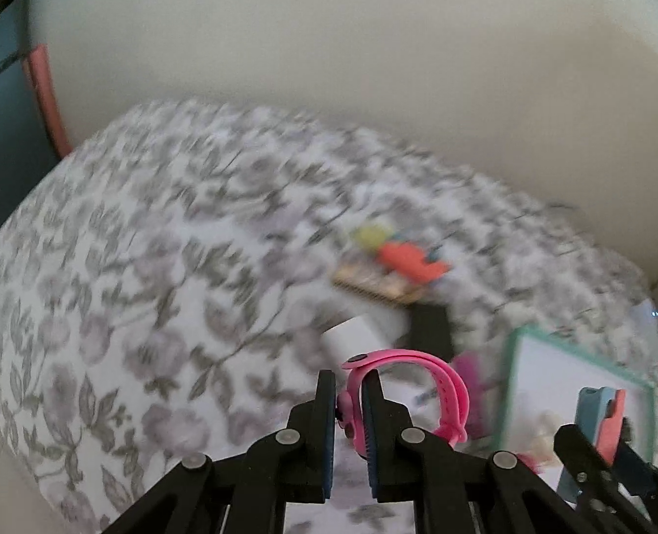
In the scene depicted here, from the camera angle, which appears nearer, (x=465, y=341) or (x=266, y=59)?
(x=465, y=341)

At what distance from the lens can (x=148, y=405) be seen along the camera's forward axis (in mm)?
209

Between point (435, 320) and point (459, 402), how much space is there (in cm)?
14.2

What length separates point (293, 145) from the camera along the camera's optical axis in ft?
1.457

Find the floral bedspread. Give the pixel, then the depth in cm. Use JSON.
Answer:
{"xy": [124, 269], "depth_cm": 29.0}

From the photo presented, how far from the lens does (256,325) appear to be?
264mm

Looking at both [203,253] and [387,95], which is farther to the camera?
[387,95]

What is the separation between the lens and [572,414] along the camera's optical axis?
216 mm

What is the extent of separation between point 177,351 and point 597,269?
1.977 ft

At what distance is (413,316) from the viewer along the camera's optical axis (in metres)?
0.254

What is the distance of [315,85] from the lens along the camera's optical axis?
49.5 centimetres

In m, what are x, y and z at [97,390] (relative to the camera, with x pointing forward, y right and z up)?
(0.207, -0.226, -0.109)

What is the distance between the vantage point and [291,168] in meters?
0.408

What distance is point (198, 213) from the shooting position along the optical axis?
0.346 meters

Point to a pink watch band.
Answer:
(424, 391)

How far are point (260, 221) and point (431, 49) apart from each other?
38.5 centimetres

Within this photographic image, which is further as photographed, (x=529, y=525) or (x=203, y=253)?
(x=203, y=253)

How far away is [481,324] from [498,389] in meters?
0.071

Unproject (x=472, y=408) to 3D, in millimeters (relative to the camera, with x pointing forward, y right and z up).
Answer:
(221, 126, -122)
